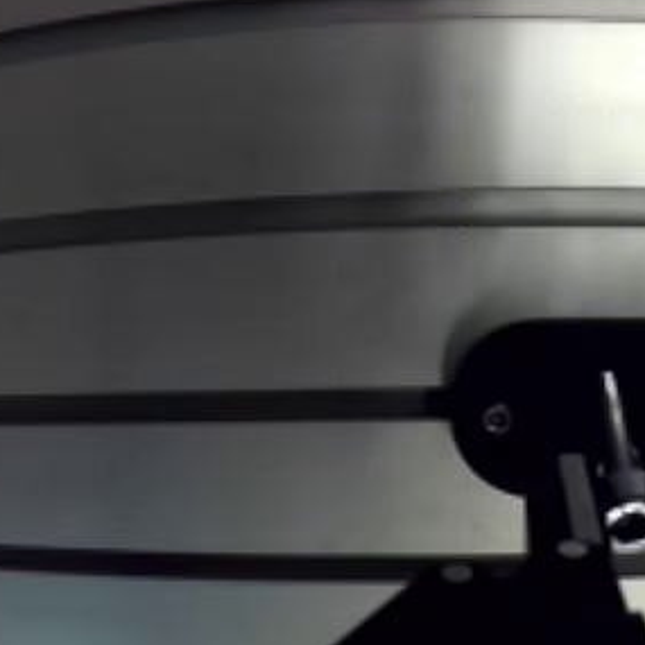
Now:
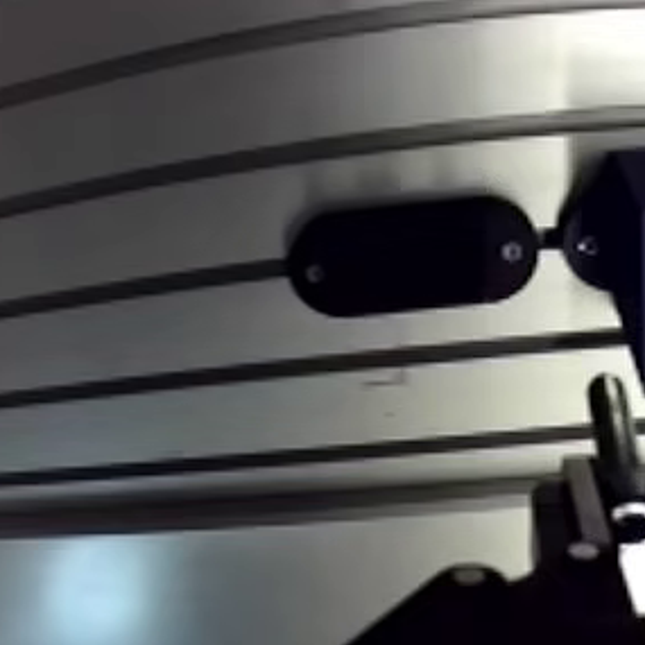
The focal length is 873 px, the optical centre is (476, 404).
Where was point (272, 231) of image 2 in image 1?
[426, 343]
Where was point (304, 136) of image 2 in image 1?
[506, 183]
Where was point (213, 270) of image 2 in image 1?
[302, 396]
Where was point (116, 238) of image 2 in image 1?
[144, 320]
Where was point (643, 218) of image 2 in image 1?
out of view
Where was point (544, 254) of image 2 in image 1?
out of view
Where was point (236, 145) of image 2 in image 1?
[384, 183]
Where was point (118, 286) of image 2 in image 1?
[136, 402]
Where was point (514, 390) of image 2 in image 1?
out of view
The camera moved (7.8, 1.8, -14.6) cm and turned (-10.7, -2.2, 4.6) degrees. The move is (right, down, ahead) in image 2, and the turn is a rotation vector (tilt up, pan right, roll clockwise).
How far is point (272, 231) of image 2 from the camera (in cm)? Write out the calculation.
In image 1: (426, 343)
Lens distortion: too large to triangulate
Depth ≈ 35.5 cm
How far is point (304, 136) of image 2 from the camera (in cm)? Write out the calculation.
In image 1: (506, 183)
Lens distortion: too large to triangulate
Depth ≈ 33.3 cm
